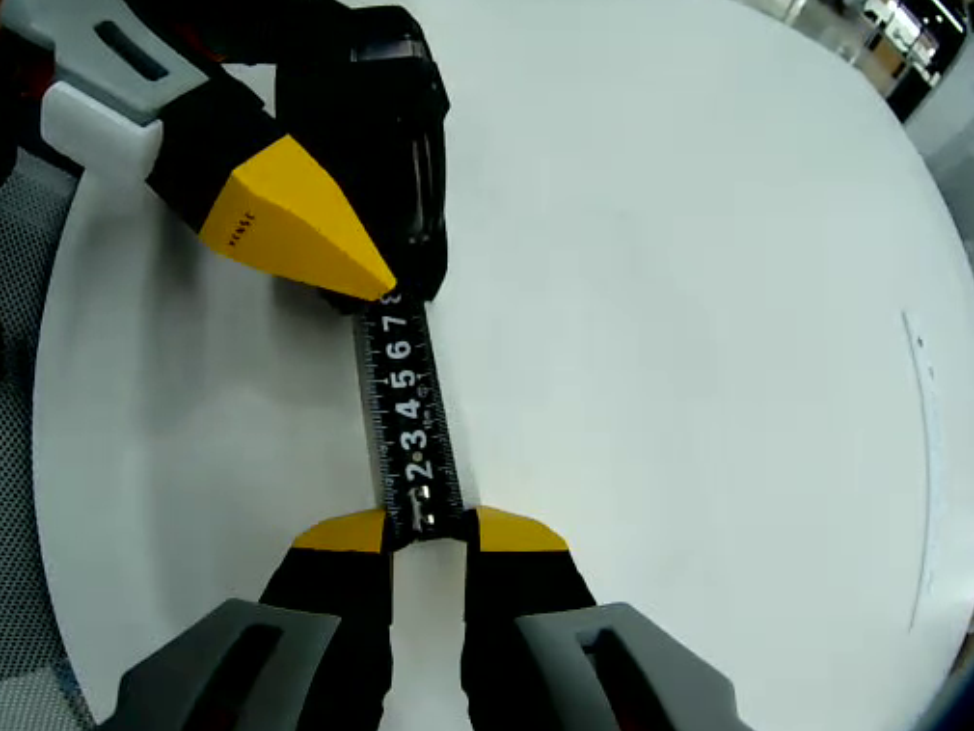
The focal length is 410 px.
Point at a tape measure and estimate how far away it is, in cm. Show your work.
Position in the image: (407, 421)
Endpoints: (369, 426), (445, 411)
Apparent size = sqrt((445 - 369)^2 + (426 - 411)^2) = 77 px
Real size: about 2.4 cm
Distance = focal length * real size / apparent size = 410 * 2.4 / 77 = 12.8 cm
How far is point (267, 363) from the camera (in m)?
0.15
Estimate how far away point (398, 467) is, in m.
0.12
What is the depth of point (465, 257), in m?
0.16
